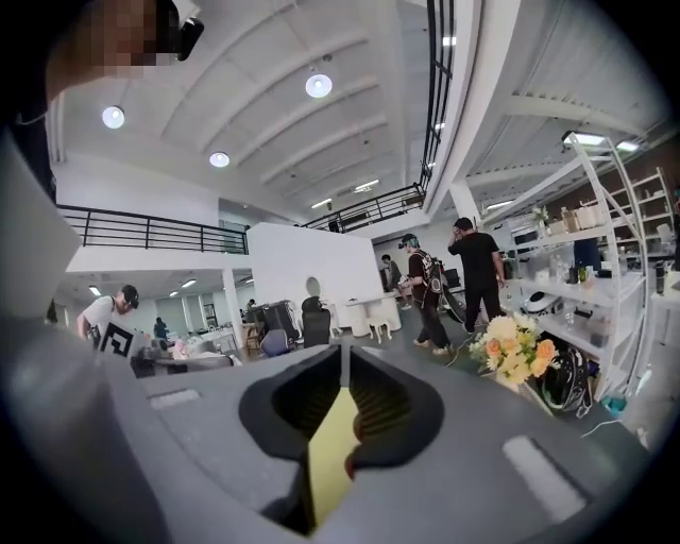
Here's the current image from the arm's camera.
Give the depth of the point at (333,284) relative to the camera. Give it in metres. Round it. About 3.88 m.
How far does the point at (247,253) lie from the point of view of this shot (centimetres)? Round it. About 516 cm from the camera.
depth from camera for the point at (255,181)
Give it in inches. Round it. Estimated at 226 in.
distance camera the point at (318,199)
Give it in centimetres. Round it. The camera is 809 cm from the point at (318,199).
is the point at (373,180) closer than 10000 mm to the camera Yes.
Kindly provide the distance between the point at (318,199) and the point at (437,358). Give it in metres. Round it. Best guess: 8.38 m.
